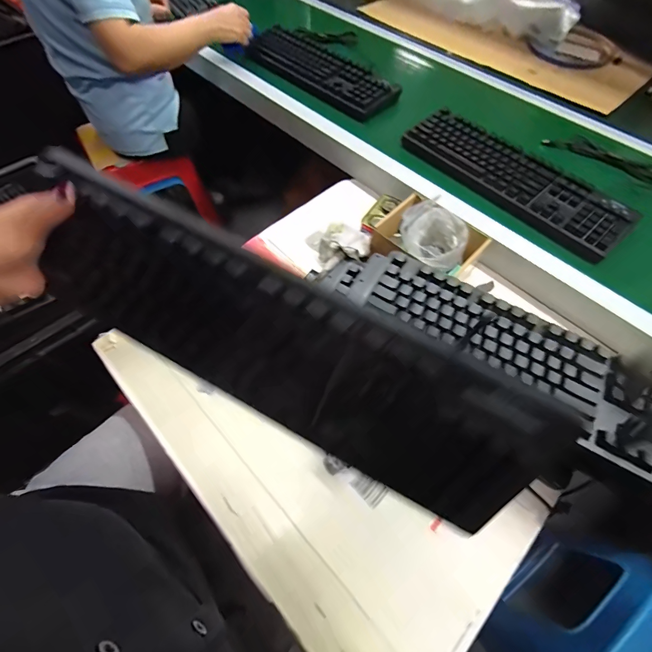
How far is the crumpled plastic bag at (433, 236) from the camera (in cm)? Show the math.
Edge pixels: (402, 214), (463, 255)
Real size: about 12.4 cm
Size in the image = sqrt((463 - 402)^2 + (255 - 214)^2) = 73 px
Focal length: about 340 px
Depth = focal length * real size / size in the image = 340 * 12.4 / 73 = 57.8 cm
